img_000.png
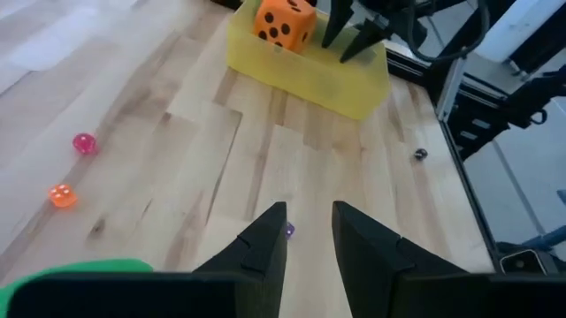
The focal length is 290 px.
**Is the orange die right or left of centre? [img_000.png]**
left

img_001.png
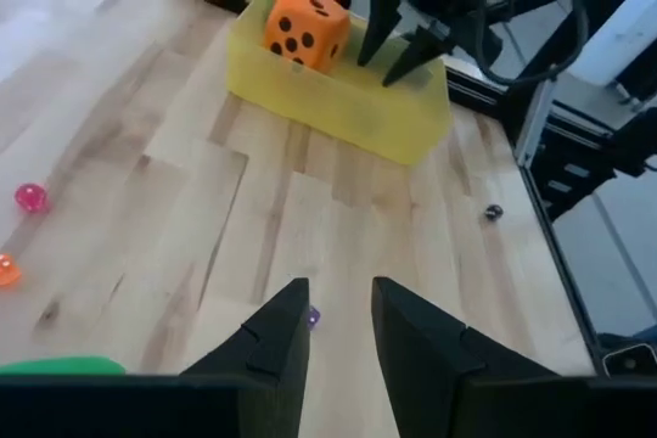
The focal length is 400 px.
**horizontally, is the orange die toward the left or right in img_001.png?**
left

